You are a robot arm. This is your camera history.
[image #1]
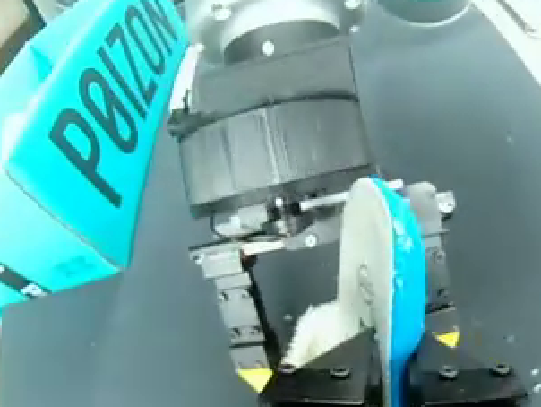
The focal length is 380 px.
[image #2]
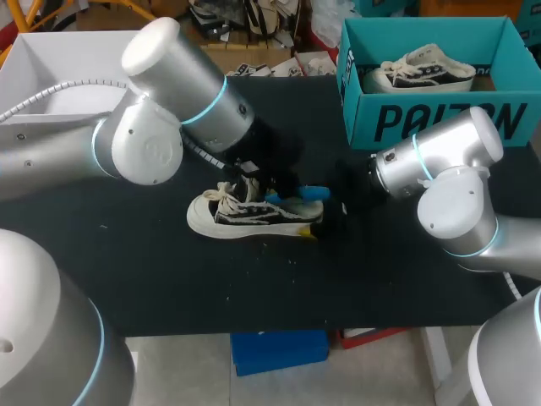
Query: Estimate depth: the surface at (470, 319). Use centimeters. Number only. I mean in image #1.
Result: 19.4
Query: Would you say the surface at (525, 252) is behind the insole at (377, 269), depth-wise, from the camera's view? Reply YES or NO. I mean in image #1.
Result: YES.
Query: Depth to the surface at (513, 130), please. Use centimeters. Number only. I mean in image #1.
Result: 25.1
